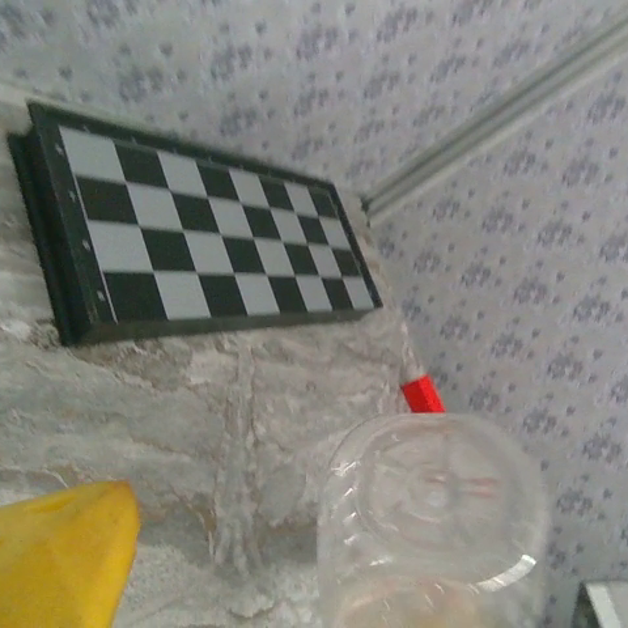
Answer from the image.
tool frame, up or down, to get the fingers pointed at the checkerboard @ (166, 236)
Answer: down
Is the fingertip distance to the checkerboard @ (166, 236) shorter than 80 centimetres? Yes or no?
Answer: yes
